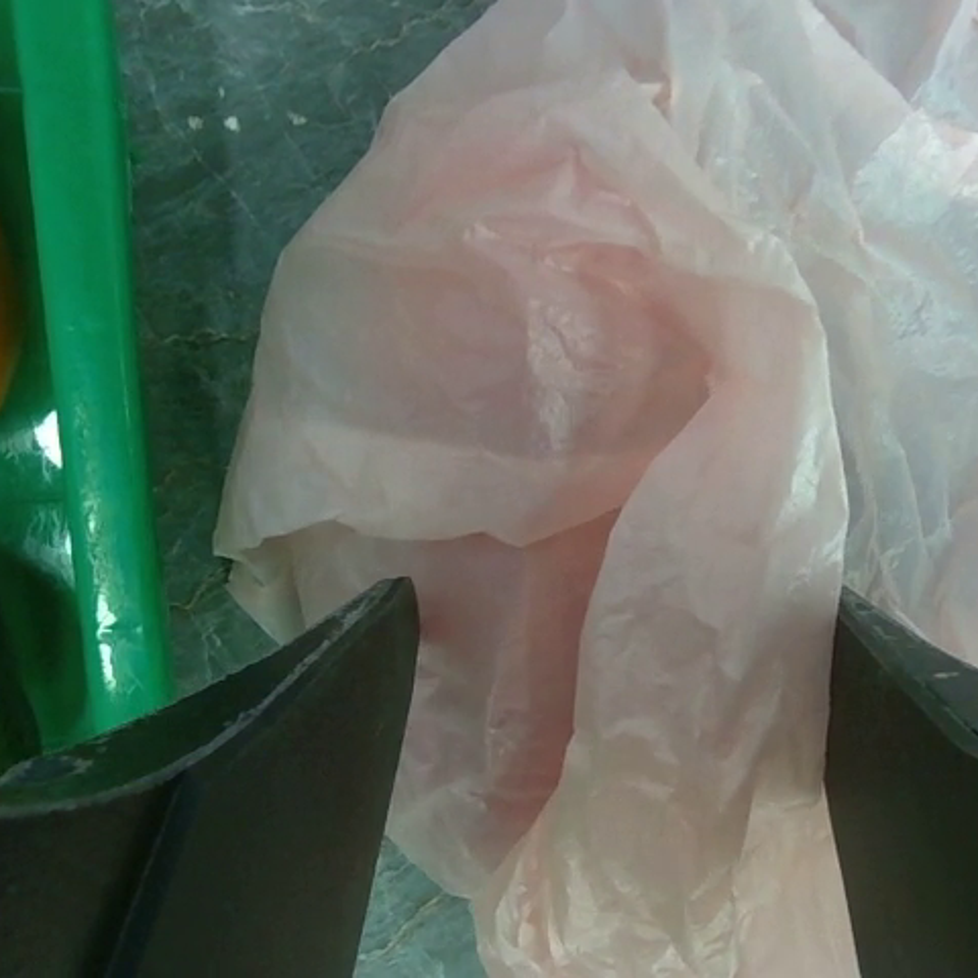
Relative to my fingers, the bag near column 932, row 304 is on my right.
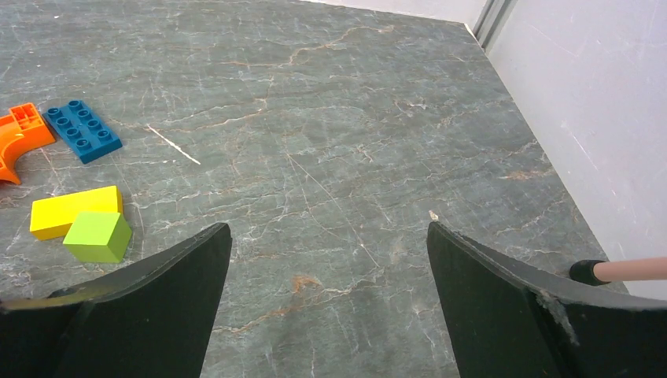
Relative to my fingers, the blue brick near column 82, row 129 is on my left.
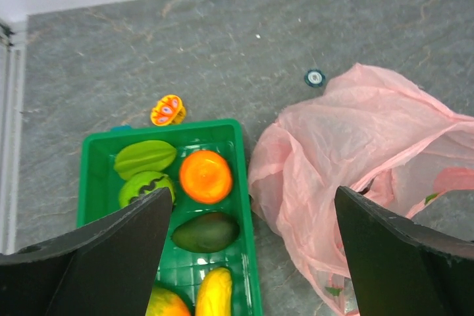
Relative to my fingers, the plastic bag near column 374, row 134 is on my right.
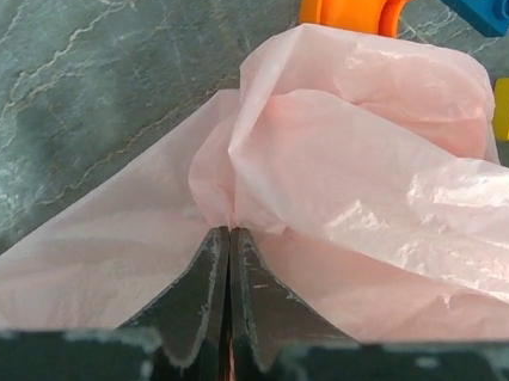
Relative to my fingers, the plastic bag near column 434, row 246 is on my right.
